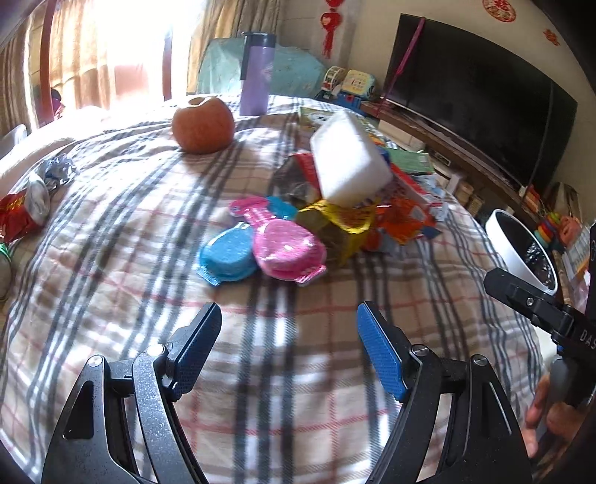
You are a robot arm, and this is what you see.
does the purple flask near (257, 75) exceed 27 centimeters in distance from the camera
Yep
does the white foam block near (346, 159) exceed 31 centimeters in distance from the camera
Nope
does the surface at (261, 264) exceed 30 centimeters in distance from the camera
Nope
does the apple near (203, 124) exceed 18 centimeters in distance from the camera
Yep
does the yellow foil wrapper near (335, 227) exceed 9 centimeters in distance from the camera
Yep
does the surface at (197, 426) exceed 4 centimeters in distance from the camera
Yep
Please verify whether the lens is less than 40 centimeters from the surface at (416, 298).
Yep
